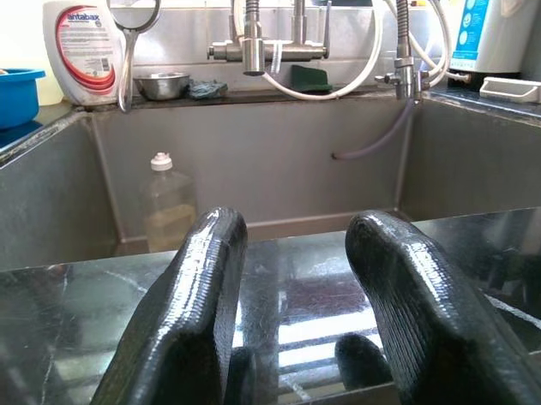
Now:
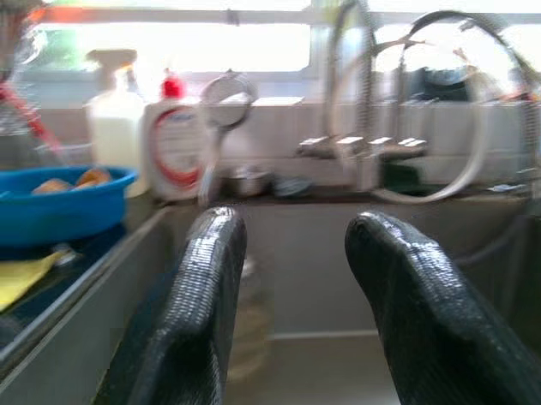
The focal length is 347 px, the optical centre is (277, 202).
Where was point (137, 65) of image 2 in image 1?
out of view
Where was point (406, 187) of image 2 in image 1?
[312, 86]
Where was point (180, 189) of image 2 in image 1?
[95, 94]
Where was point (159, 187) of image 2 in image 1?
[72, 90]
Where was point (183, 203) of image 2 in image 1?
[101, 108]
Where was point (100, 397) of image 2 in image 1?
on the gripper
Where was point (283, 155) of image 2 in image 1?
[197, 60]
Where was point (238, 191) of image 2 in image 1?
[156, 94]
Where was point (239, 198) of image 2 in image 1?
[158, 100]
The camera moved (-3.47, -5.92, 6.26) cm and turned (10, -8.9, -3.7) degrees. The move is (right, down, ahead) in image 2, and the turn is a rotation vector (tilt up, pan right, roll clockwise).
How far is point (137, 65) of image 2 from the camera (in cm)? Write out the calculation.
In image 1: out of view, so can't triangulate
Depth by eye ≈ 46.5 cm
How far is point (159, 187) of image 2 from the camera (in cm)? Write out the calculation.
In image 1: (72, 90)
Lens distortion: small
With the camera's turn undone = (72, 90) rotated by (-10, 8.9, 3.7) degrees = (150, 150)
Disparity in y = 150 - 187 = -37 px
Pixels from centre = 150 - 202 = -52 px
Depth = (focal length × move down - pixels from centre × move ahead) / disparity = (347 × (-5.92) - (-52) × 6.26) / (-37) = (-2054.24 - (-325.52)) / (-37) = -1728.72 / (-37) = 46.7 cm
